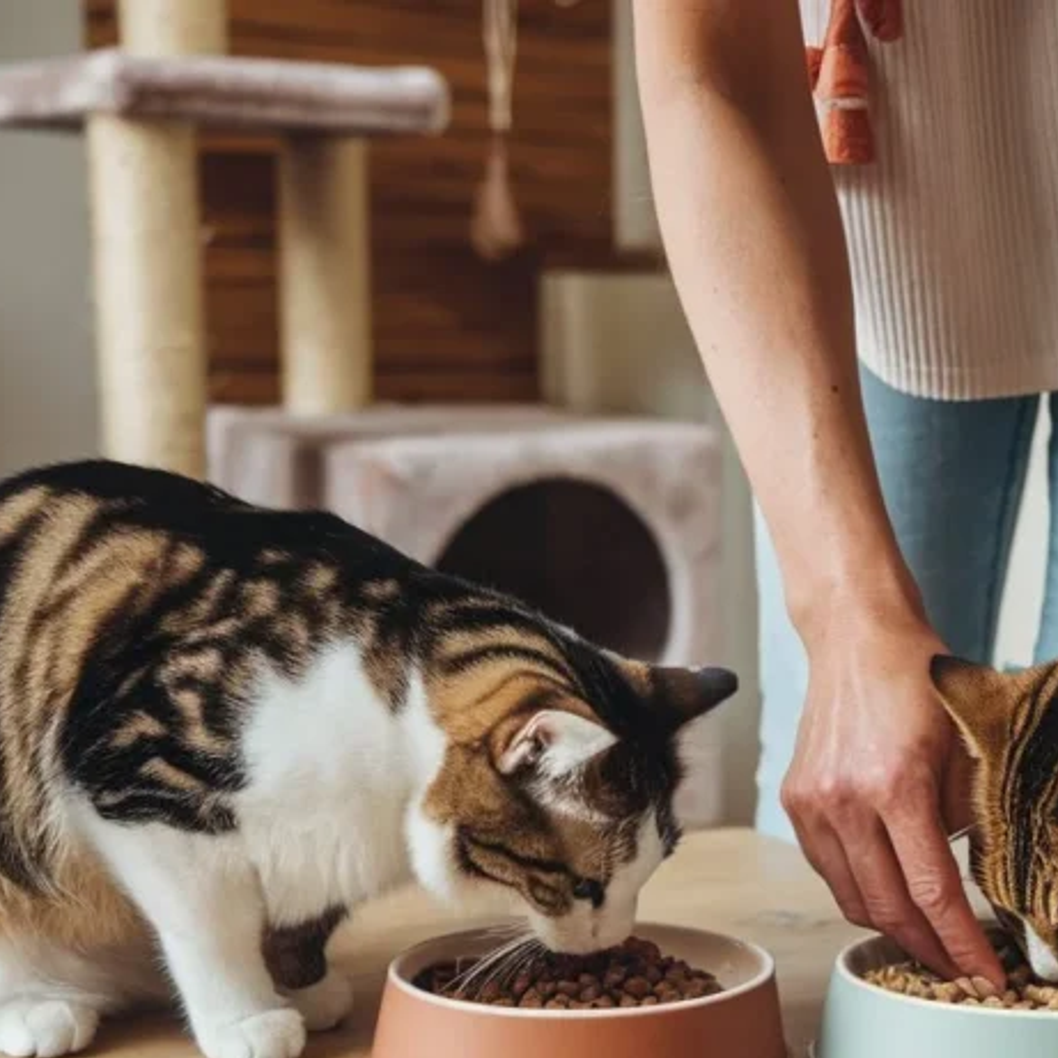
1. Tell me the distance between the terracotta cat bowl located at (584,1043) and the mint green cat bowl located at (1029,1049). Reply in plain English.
The segment joining the terracotta cat bowl located at (584,1043) and the mint green cat bowl located at (1029,1049) has a length of 0.157 m.
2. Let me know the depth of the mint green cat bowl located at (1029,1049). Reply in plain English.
The camera depth at the mint green cat bowl located at (1029,1049) is 1.086 m.
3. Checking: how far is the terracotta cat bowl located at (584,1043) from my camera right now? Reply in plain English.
The camera's distance to the terracotta cat bowl located at (584,1043) comes out to 1.087 m.
